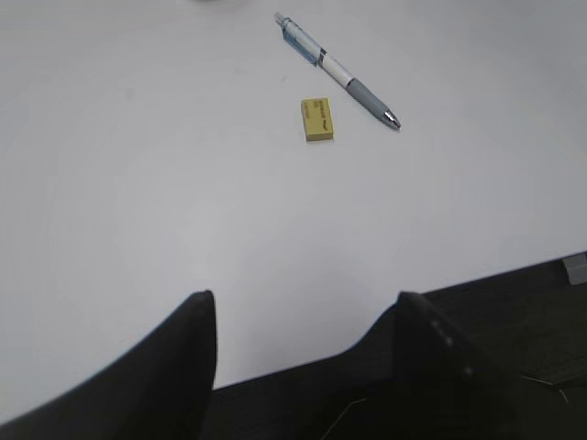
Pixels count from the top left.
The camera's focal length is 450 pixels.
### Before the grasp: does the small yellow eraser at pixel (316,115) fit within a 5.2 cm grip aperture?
yes

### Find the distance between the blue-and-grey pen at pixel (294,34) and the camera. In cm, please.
approximately 38.5 cm

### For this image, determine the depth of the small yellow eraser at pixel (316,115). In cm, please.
approximately 35.4 cm

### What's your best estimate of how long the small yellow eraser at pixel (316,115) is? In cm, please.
approximately 3.5 cm

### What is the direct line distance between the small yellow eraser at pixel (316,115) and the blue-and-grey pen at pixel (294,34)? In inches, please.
approximately 3.3 in

